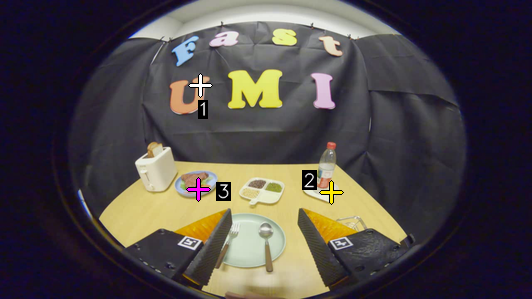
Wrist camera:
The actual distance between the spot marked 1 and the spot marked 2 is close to 1.010 m.
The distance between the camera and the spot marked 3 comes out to 0.455 m.
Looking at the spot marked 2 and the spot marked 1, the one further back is the spot marked 1.
